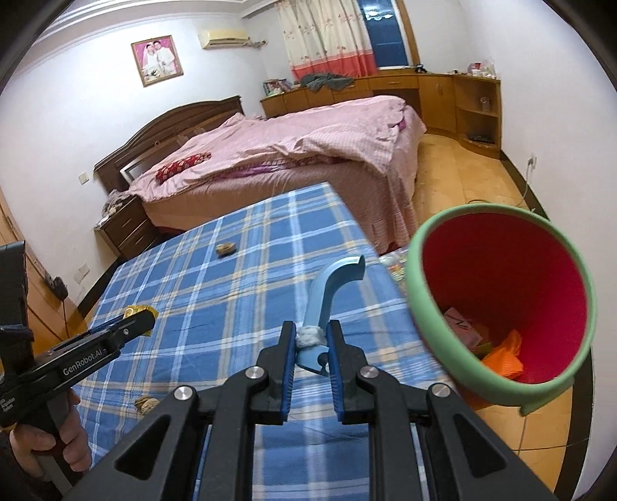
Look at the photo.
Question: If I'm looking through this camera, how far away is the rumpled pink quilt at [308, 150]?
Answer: 785 mm

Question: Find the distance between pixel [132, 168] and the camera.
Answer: 1567 mm

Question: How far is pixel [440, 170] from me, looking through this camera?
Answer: 1548 mm

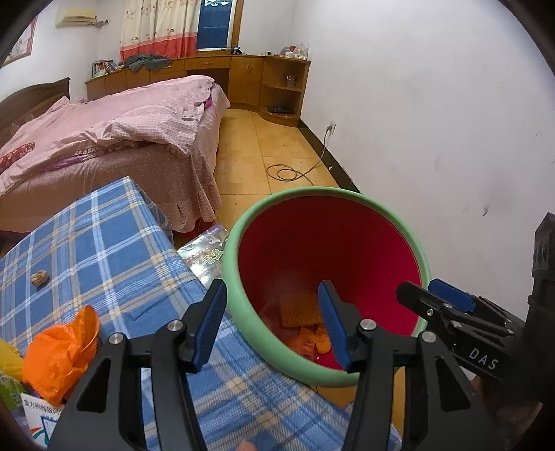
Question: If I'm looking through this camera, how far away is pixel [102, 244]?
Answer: 203 mm

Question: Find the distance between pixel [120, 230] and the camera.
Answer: 224 mm

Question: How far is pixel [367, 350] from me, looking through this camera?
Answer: 64 mm

